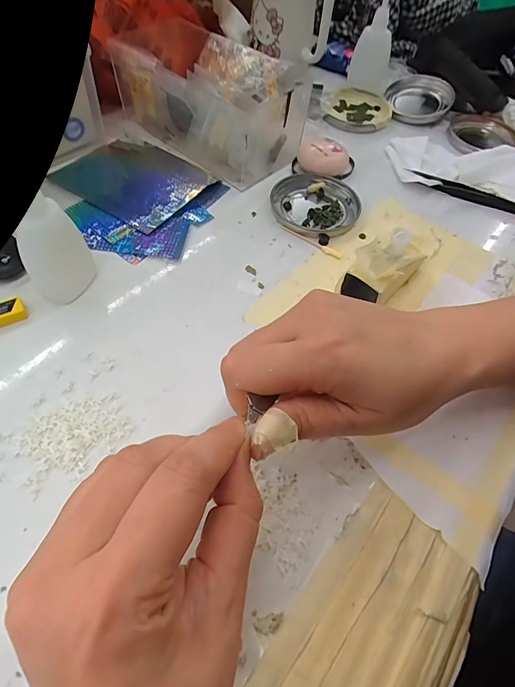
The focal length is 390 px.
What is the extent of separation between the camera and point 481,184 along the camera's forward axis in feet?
1.290

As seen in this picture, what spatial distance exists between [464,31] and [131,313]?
641 mm

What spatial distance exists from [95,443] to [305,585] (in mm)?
136

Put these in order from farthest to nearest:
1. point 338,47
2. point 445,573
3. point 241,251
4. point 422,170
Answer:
point 338,47 > point 422,170 > point 241,251 > point 445,573

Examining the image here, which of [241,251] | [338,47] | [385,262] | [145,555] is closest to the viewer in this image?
[145,555]

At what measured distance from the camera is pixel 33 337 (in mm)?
267

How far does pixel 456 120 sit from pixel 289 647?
20.98 inches

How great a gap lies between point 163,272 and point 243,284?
0.062 m

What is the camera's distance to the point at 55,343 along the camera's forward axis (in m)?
0.260

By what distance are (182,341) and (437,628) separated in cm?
21.0

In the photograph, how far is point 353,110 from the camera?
45.8cm

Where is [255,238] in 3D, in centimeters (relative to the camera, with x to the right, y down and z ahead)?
(-0.2, -8.9, 33.3)

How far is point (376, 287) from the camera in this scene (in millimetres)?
266

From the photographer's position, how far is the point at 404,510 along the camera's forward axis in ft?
0.708

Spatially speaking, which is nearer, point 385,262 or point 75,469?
point 75,469

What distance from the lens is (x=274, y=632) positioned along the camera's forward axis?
18.5cm

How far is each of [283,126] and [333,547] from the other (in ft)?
1.093

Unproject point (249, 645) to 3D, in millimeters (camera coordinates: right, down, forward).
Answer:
(-4, 140, 182)

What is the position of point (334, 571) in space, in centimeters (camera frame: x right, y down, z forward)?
(3.8, 11.4, 19.7)

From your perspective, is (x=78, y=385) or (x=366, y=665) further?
(x=78, y=385)

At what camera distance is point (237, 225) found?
341 mm

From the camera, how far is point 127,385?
24.8 centimetres

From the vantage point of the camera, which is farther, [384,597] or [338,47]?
[338,47]
